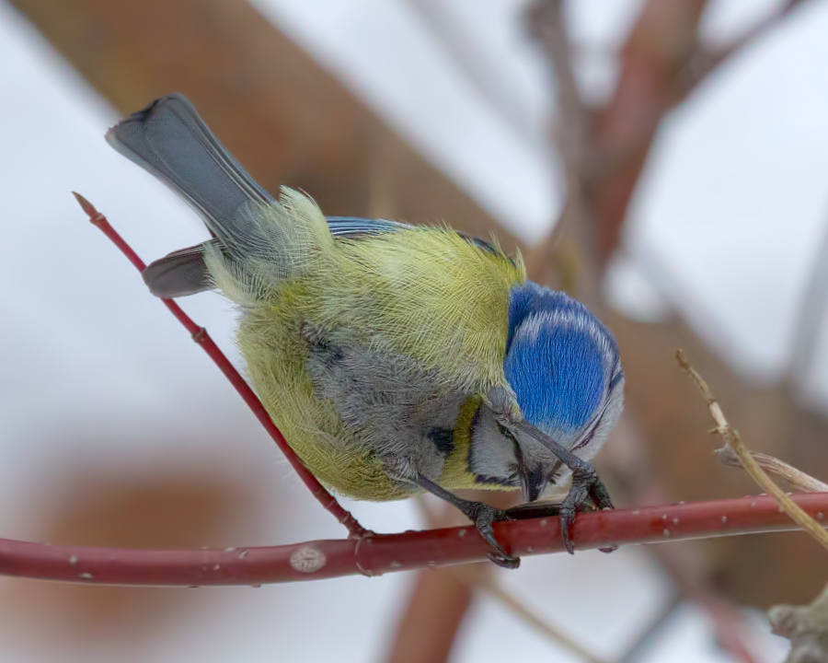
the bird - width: 4.1 centimetres
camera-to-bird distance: 19.0 centimetres
